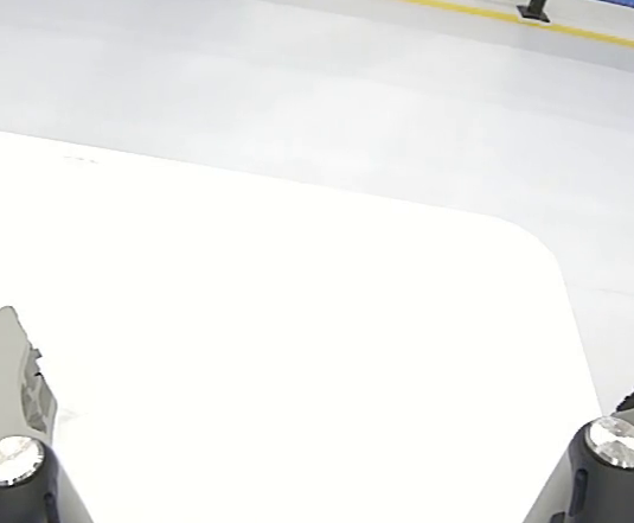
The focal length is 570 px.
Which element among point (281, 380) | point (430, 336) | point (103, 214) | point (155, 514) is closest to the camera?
point (155, 514)

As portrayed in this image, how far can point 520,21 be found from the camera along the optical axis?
2609 millimetres

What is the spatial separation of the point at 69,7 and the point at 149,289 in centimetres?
207.4

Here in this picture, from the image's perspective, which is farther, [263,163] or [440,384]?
[263,163]

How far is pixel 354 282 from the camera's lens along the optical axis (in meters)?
0.375

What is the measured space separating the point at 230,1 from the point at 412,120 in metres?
0.949

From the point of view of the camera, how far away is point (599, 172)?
1.836 m

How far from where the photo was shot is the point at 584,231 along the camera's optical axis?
5.284 ft

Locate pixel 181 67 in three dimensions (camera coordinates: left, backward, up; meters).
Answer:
(0.467, -1.863, 0.619)

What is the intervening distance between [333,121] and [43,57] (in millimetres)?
914

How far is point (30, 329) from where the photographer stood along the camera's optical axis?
12.55 inches

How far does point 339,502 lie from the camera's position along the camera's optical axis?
272mm

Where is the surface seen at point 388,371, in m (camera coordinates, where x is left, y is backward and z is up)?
(-0.036, -0.329, -0.067)

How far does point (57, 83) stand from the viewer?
1.692 m

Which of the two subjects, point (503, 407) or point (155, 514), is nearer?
point (155, 514)

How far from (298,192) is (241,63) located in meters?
1.636

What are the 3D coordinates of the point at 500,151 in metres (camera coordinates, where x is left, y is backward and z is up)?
(-0.564, -1.818, 0.345)

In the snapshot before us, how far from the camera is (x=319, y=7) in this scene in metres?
2.346

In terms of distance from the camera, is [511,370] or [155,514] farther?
[511,370]

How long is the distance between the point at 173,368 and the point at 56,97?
5.195ft

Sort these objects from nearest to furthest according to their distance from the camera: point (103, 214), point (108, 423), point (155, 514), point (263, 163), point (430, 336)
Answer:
1. point (155, 514)
2. point (108, 423)
3. point (430, 336)
4. point (103, 214)
5. point (263, 163)

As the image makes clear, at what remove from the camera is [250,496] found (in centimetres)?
26.9

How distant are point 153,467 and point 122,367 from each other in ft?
0.205
